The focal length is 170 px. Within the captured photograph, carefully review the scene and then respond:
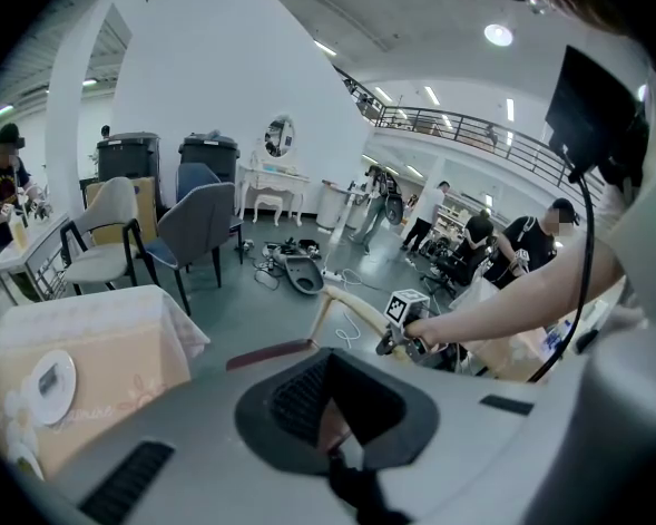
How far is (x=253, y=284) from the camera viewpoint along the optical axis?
1335 mm

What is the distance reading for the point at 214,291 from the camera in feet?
3.746

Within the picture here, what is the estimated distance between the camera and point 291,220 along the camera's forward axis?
2829 millimetres

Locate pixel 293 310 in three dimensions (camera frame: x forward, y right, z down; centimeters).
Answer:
(125.2, -26.7, 36.9)

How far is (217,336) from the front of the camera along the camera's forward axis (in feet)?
2.885

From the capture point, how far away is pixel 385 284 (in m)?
1.981

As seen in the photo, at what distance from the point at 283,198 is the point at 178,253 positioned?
220.1cm

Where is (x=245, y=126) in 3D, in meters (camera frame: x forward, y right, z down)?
(1.730, -1.076, -1.781)

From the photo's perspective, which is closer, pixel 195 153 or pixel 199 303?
pixel 199 303

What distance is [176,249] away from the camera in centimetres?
62.2

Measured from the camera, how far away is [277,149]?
84.78 inches

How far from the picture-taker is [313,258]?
198.1cm

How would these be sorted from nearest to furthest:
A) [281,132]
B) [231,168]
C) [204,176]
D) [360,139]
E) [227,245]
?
[204,176] < [231,168] < [227,245] < [281,132] < [360,139]

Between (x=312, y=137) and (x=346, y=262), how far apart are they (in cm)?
206.6

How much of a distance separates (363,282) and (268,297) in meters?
1.063

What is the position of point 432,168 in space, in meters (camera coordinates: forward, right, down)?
(3.462, 2.576, -2.340)

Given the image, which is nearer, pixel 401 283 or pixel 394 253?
pixel 401 283

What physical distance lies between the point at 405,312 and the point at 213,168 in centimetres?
188.4

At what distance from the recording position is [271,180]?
205.1cm

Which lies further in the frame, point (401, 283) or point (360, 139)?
point (360, 139)

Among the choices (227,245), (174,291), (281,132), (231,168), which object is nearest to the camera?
(174,291)

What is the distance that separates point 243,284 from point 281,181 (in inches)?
61.03

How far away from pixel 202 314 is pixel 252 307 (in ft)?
1.162
